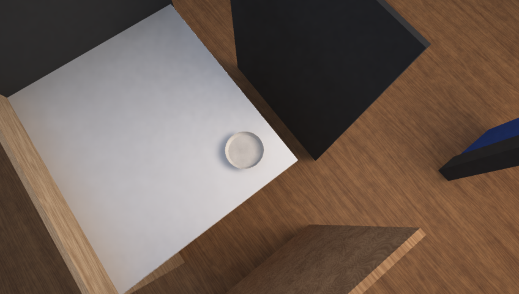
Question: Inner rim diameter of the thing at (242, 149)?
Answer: 6.3 inches

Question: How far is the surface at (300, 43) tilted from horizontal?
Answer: 90°

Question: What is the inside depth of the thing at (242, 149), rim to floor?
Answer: 0.6 inches

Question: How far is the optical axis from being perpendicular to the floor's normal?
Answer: 74°

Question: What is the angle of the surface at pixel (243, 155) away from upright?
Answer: 90°

